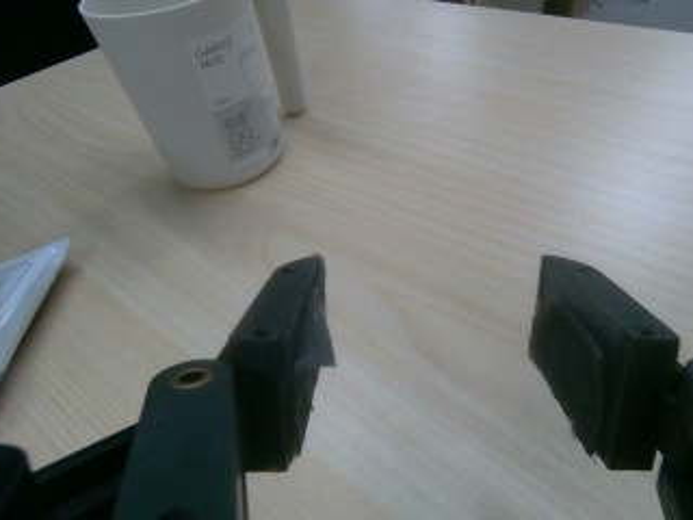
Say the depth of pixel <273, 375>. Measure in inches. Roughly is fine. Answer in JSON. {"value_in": 3}
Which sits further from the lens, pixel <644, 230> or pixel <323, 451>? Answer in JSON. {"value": "pixel <644, 230>"}
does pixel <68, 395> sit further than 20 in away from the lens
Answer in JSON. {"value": false}
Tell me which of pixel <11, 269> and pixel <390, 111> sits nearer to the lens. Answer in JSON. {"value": "pixel <11, 269>"}
